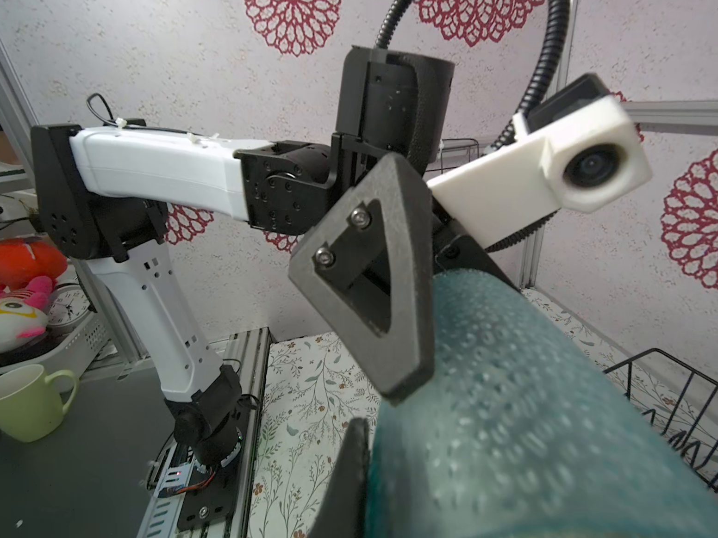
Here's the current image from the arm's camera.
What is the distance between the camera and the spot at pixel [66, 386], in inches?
Approximately 26.6in.
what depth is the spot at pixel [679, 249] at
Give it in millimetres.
The spot at pixel [679, 249] sits about 497mm away.
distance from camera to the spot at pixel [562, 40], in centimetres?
The spot at pixel [562, 40] sits about 11.8cm away.
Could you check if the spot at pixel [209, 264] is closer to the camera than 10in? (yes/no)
No.
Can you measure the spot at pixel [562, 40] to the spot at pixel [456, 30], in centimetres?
They're about 63.2cm apart.
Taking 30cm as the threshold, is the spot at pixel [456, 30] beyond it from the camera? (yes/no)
Yes.
